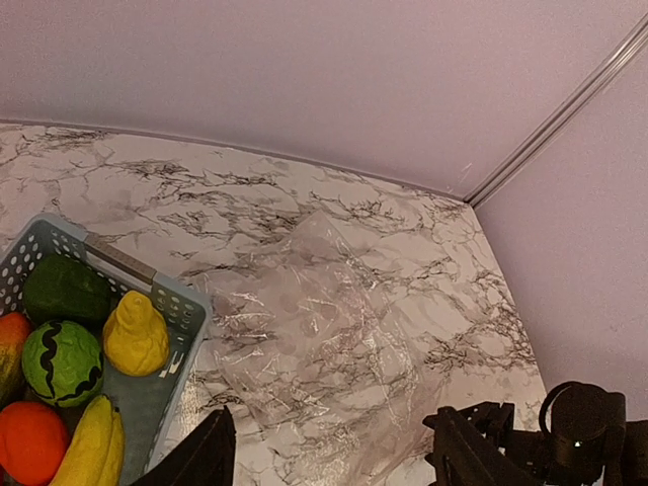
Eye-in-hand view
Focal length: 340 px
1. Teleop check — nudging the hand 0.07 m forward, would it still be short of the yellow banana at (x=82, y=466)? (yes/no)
no
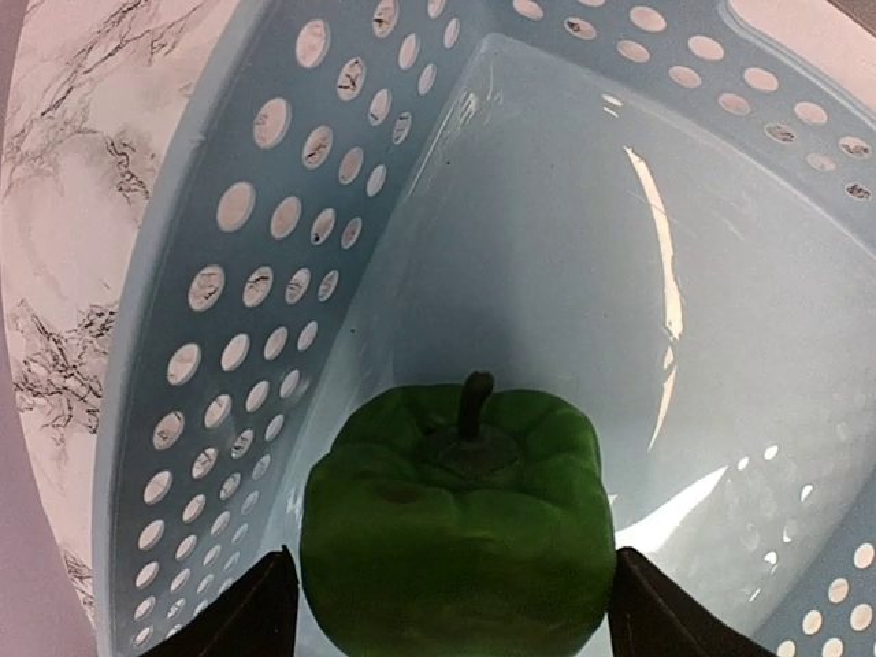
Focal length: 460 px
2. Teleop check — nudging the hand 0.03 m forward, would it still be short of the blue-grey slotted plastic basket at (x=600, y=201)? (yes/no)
yes
